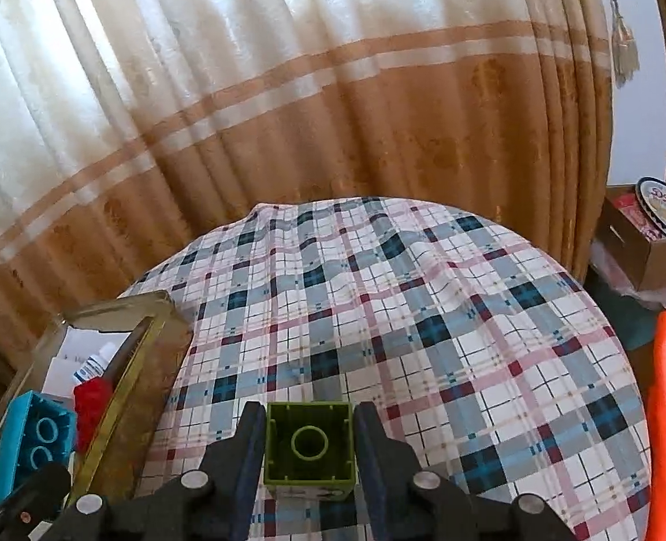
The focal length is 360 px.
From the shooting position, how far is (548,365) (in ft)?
0.598

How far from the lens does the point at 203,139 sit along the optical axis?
0.548 meters

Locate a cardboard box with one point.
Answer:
(661,235)

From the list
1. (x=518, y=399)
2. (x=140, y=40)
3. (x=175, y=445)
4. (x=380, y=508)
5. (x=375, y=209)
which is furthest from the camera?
(x=140, y=40)

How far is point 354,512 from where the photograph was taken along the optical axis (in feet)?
0.515

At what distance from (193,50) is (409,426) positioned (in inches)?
22.86

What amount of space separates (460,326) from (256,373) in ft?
0.512

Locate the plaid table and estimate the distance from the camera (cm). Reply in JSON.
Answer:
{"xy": [419, 327], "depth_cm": 25.0}

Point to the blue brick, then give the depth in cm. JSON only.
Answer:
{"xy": [34, 446], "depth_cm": 11.0}

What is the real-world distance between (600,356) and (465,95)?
581mm

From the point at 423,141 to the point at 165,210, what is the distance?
507 mm

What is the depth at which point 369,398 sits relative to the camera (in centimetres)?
21.6

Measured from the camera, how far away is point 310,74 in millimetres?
476

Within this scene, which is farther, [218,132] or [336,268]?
[218,132]

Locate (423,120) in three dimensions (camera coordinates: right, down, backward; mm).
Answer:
(175, -291, -624)

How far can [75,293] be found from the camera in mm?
662

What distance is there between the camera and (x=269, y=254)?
0.381m

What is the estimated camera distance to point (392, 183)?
2.057ft

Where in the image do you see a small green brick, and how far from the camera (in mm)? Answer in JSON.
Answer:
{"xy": [310, 451], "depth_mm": 108}

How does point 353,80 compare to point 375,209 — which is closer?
point 375,209

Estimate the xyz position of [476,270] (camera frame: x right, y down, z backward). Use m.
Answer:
(0.115, -0.003, -0.270)
